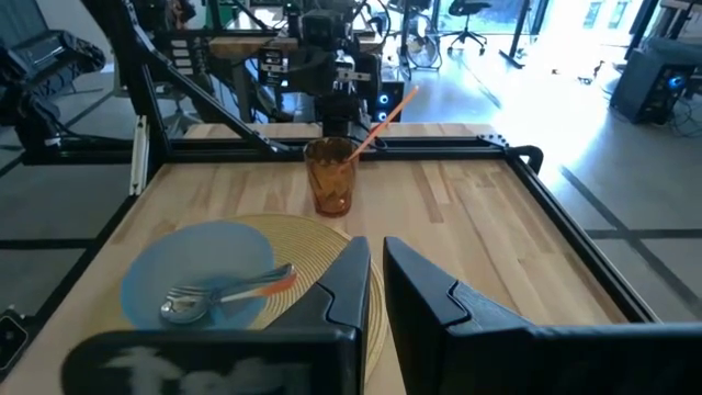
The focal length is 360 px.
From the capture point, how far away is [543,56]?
4.216 m

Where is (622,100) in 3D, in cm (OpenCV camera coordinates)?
(233.7, -81.1, 302.3)

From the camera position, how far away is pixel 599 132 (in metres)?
2.798

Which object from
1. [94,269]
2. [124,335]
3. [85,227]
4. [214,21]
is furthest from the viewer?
[85,227]

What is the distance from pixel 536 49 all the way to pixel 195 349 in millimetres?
5266

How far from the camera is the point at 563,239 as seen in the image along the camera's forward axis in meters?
0.561

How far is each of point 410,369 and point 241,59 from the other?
66.64 inches

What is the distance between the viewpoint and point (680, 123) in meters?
2.893

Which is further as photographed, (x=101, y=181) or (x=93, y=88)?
(x=93, y=88)

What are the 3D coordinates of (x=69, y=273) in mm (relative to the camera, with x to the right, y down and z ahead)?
(-389, 109, 492)

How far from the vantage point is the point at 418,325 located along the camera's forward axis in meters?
0.078

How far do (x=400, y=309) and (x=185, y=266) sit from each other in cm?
44.2

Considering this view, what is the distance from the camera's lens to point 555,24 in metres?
4.283

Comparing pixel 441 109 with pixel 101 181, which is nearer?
pixel 101 181

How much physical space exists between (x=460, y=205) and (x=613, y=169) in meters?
2.328

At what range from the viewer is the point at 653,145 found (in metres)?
2.615

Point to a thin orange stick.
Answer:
(383,125)

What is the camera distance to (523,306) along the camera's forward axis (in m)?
0.458
